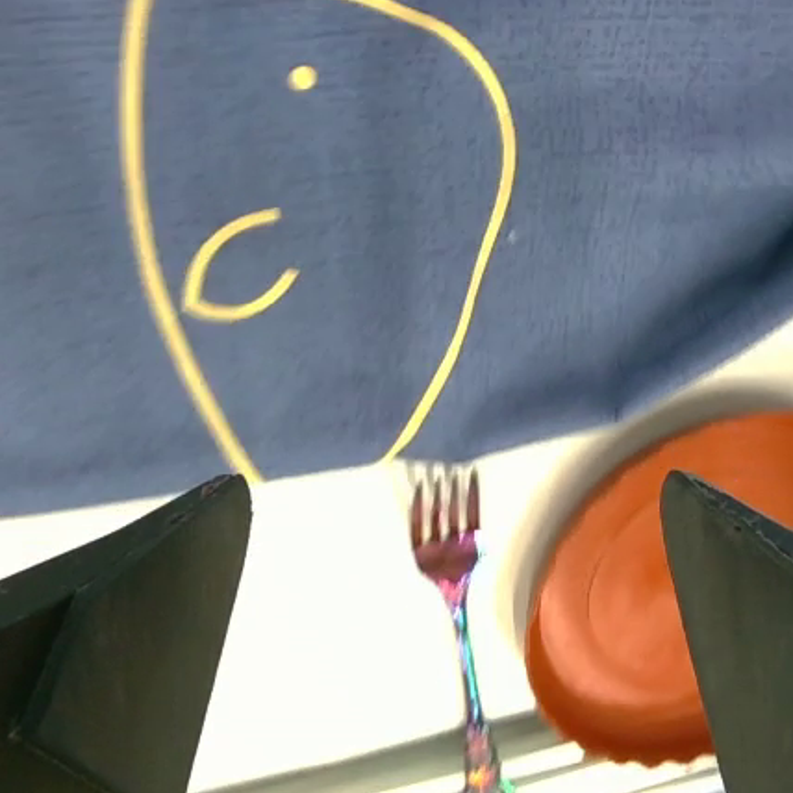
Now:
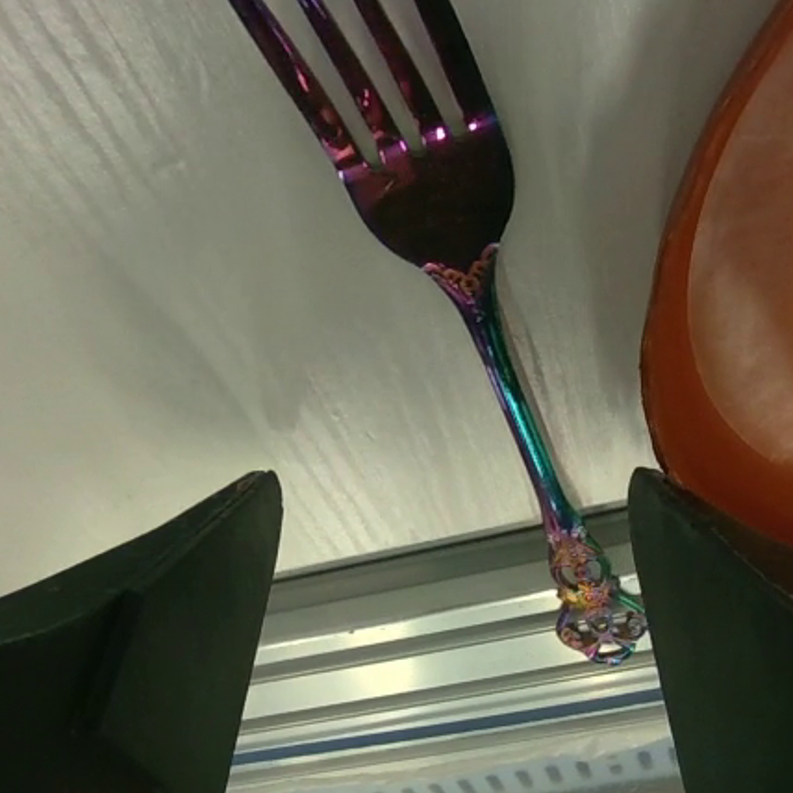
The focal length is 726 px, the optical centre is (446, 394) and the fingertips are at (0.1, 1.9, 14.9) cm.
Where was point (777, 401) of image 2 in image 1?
[578, 658]
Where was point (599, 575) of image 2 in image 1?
[490, 762]
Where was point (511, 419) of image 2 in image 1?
[462, 661]
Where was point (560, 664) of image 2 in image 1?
out of view
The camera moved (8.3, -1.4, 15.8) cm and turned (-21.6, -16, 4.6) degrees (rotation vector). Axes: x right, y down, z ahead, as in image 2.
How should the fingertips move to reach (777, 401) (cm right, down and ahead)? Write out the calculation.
In image 1: (578, 658)
Lens distortion: small, but the shift is too small to rely on once the turn is undone
Depth ≈ 14.8 cm
Right of the camera = (x - centre x) × depth / focal length = (777 - 446) × 14.8 / 726 = 6.7 cm
Down from the camera = (y - centre y) × depth / focal length = (401 - 394) × 14.8 / 726 = 0.1 cm
Offset = (right, down, depth) - fingertips = (6.7, 0.1, 14.8) - (0.1, 1.9, 14.9) = (6.6, -1.8, -0.1) cm
Between the fingers? no
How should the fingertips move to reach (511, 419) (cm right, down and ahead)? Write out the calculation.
In image 1: (462, 661)
Lens distortion: small
With the camera's turn undone = (462, 661) rotated by (21.6, 16, -4.6) degrees = (677, 370)
Parallax in x = 677 - 511 = 166 px
Pixels from centre = 677 - 446 = 231 px
Depth = (focal length × move right - pixels from centre × move ahead) / parallax = (726 × 8.3 - 231 × 15.8) / 166 = (6025.8 - 3649.8) / 166 = 2376 / 166 = 14.3 cm
Right of the camera = (x - centre x) × depth / focal length = (511 - 446) × 14.3 / 726 = 1.3 cm
Down from the camera = (y - centre y) × depth / focal length = (419 - 394) × 14.3 / 726 = 0.5 cm
Offset = (right, down, depth) - fingertips = (1.3, 0.5, 14.3) - (0.1, 1.9, 14.9) = (1.2, -1.4, -0.6) cm
Between the fingers? maybe
